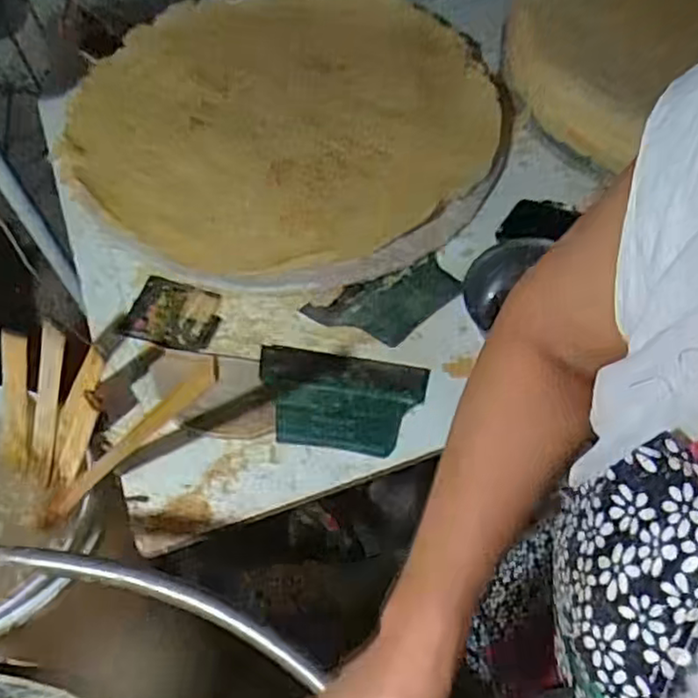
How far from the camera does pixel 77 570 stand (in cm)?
51.7

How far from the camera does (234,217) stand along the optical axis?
894 mm

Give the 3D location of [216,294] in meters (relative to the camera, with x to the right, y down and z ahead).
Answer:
(-0.170, -0.069, 0.861)

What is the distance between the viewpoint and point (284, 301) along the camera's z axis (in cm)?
84.6

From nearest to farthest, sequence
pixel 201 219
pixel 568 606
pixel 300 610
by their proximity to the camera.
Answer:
pixel 568 606 → pixel 201 219 → pixel 300 610

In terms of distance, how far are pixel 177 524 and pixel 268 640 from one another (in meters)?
0.239

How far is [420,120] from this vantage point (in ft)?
3.344

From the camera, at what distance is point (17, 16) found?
189.9cm

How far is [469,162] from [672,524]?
0.851m

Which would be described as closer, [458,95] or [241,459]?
[241,459]

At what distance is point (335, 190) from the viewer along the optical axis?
36.16 inches

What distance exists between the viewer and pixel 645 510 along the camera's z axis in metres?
0.259

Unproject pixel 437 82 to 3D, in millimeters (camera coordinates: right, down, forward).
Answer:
(139, -418, 1069)

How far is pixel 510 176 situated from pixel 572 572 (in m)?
0.739

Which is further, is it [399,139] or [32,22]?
[32,22]

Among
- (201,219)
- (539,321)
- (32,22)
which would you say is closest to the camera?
(539,321)

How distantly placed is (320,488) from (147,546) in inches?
7.33

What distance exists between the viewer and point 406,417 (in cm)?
74.8

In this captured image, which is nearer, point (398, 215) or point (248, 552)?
point (398, 215)

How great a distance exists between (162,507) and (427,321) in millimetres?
374

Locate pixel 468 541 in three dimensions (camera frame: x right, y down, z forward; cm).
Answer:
(7.1, 11.5, 39.6)

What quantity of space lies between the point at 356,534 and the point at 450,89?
2.603ft

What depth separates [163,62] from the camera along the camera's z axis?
1008 mm
